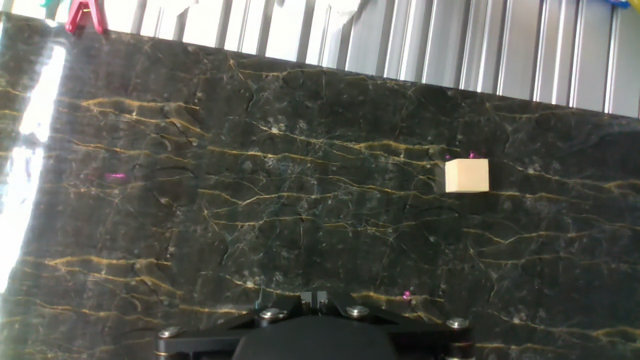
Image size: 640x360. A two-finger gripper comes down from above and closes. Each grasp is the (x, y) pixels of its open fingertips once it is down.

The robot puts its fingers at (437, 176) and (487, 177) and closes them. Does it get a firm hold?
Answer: Yes

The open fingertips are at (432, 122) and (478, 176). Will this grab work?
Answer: No

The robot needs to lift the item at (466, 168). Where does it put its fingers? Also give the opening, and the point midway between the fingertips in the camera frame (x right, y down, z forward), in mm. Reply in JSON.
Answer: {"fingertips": [[438, 151], [486, 203]], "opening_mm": 69, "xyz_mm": [136, 2, 441]}

